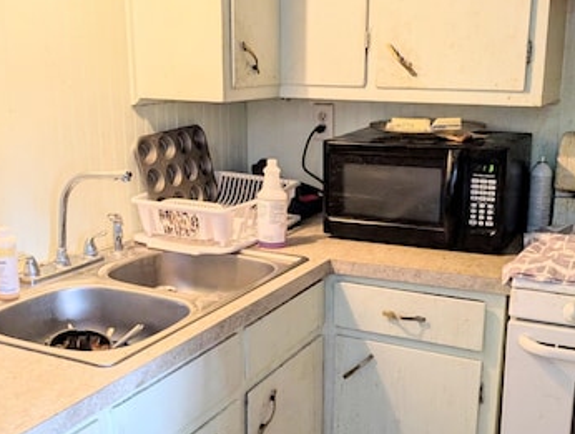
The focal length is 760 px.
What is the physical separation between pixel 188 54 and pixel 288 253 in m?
0.62

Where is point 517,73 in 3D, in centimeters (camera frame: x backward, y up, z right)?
(-203, 38, 61)

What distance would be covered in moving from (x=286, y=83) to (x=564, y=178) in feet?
2.91

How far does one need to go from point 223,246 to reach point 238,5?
0.66 m

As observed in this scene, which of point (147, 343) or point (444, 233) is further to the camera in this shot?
point (444, 233)

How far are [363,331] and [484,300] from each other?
1.15 ft

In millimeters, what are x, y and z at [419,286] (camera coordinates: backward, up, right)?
(-1977, -184, 348)

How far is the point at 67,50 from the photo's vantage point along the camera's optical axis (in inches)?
77.0

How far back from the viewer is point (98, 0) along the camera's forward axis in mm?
2052

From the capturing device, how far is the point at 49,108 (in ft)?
6.29

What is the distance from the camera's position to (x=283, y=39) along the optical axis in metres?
2.33

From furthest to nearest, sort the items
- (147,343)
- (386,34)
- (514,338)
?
(386,34)
(514,338)
(147,343)

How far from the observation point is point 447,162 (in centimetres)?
202

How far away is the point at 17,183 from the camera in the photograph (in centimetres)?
185

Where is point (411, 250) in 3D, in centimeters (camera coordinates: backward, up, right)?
(-211, -9, 35)

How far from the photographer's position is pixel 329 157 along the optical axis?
2.20 m

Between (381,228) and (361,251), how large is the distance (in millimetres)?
104

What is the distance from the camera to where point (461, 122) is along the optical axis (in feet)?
7.50

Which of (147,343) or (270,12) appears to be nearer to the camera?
(147,343)

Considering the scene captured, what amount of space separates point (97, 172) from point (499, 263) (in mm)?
1090

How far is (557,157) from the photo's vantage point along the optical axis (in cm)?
228

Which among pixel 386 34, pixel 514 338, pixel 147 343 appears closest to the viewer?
pixel 147 343
